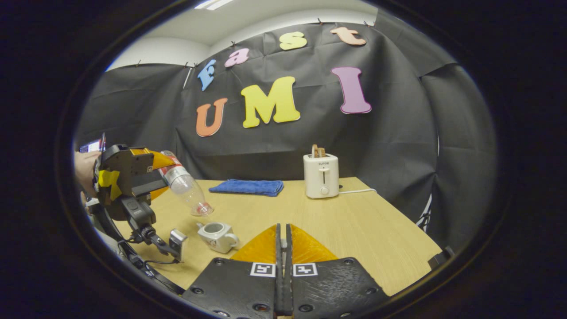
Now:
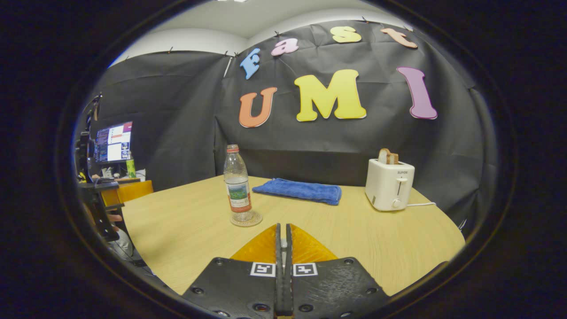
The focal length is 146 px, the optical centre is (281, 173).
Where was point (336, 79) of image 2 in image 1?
[275, 87]
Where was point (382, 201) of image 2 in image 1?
[310, 190]
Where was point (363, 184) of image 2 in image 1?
[303, 177]
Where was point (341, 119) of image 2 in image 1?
[279, 123]
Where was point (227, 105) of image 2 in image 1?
[186, 116]
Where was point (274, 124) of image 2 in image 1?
[225, 132]
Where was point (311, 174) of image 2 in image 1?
[259, 173]
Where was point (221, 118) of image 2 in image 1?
[180, 129]
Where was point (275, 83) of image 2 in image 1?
[226, 94]
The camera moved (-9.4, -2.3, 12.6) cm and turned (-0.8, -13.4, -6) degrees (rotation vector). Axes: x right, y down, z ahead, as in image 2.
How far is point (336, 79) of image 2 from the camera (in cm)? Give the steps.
Match in image 1: (275, 87)
Lens distortion: too large to triangulate
Depth ≈ 59.8 cm
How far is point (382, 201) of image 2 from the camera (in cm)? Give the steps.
Match in image 1: (310, 190)
Lens distortion: too large to triangulate
Depth ≈ 38.4 cm
